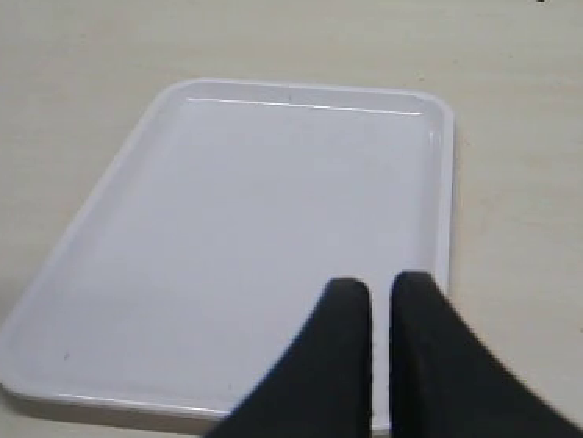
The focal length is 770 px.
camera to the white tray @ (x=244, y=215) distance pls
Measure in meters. 0.445
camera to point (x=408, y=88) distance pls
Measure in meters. 0.548
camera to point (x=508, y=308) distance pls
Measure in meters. 0.381
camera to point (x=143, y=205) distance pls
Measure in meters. 0.457
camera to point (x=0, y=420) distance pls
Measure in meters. 0.350
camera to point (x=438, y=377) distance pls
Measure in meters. 0.084
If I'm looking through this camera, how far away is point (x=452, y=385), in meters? 0.082
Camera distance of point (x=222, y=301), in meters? 0.395
